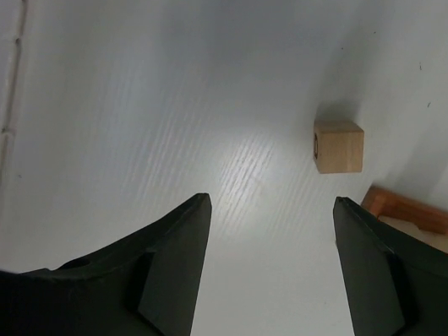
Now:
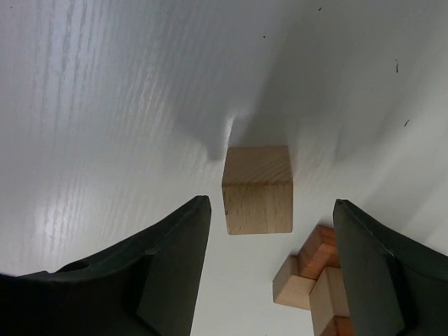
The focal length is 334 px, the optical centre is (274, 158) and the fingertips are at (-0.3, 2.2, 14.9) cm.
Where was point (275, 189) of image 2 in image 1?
[353, 136]
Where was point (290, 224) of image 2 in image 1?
[361, 166]
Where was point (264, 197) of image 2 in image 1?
[346, 141]
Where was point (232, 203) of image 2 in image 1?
[325, 146]
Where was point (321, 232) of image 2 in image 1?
[374, 189]
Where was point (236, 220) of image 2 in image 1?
[325, 161]
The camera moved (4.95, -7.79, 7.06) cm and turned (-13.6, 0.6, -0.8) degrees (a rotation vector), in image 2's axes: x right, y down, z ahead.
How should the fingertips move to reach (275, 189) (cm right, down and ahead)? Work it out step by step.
Same point in image 1: (353, 136)
Lens distortion: small
With the camera's turn undone = (353, 136) rotated by (13.6, -0.6, 0.8) degrees = (354, 55)
Shift in y = 55 − 189 = -134 px
Pixels from centre = 55 − 158 = -103 px
Depth = (focal length × move down − pixels from centre × move ahead) ÷ shift = (334 × (-7.79) − (-103) × 7.06) ÷ (-134) = (-2601.86 − (-727.18)) ÷ (-134) = -1874.68 ÷ (-134) = 14.0 cm
Right of the camera = (x − centre x) × depth ÷ focal length = (275 − 274) × 14.0 ÷ 334 = 0.0 cm
Down from the camera = (y − centre y) × depth ÷ focal length = (189 − 158) × 14.0 ÷ 334 = 1.3 cm
Offset = (right, down, depth) − fingertips = (0.0, 1.3, 14.0) − (-0.3, 2.2, 14.9) = (0.3, -0.9, -0.9) cm
Between the fingers? maybe
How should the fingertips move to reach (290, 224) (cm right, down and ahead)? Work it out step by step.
Same point in image 1: (361, 166)
Lens distortion: small
With the camera's turn undone = (361, 166) rotated by (13.6, -0.6, 0.8) degrees = (360, 87)
Shift in y = 87 − 224 = -137 px
Pixels from centre = 87 − 158 = -71 px
Depth = (focal length × move down − pixels from centre × move ahead) ÷ shift = (334 × (-7.79) − (-71) × 7.06) ÷ (-137) = (-2601.86 − (-501.26)) ÷ (-137) = -2100.6 ÷ (-137) = 15.3 cm
Right of the camera = (x − centre x) × depth ÷ focal length = (290 − 274) × 15.3 ÷ 334 = 0.7 cm
Down from the camera = (y − centre y) × depth ÷ focal length = (224 − 158) × 15.3 ÷ 334 = 3.0 cm
Offset = (right, down, depth) − fingertips = (0.7, 3.0, 15.3) − (-0.3, 2.2, 14.9) = (1.0, 0.8, 0.4) cm
Between the fingers? yes
